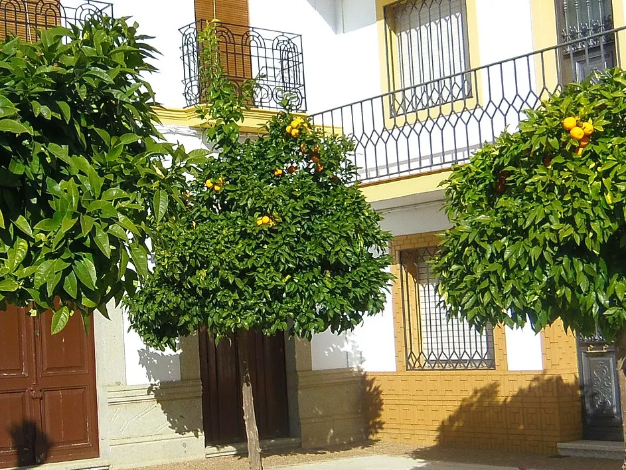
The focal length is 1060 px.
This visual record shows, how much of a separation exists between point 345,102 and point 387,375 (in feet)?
12.9

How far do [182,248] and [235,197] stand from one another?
743mm

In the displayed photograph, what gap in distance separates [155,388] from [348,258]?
138 inches

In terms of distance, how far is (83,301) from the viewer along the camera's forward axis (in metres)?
3.00

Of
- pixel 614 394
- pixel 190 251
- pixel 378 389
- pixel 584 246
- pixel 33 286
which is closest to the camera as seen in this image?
pixel 33 286

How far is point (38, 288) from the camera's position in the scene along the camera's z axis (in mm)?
2911

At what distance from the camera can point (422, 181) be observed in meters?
12.8

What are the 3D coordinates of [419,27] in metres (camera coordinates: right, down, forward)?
(1.41, -2.78, 14.60)

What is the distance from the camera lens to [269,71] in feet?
48.2

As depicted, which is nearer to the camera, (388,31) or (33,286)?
(33,286)

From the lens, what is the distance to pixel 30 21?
486 inches

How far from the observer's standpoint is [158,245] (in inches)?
150

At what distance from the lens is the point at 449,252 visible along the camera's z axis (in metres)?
8.12

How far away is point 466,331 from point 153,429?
4.17 metres

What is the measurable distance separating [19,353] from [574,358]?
636 cm

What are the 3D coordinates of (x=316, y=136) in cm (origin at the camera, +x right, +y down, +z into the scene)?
(2, -101, 1103)

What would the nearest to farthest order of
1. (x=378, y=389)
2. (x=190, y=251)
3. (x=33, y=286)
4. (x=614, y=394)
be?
(x=33, y=286) < (x=190, y=251) < (x=614, y=394) < (x=378, y=389)

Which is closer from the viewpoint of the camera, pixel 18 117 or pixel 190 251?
pixel 18 117

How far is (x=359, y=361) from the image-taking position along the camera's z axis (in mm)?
14924

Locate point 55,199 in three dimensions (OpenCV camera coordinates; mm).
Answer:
(-759, -106, 3078)

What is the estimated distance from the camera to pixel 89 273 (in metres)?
2.92

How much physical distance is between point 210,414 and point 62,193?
1094cm
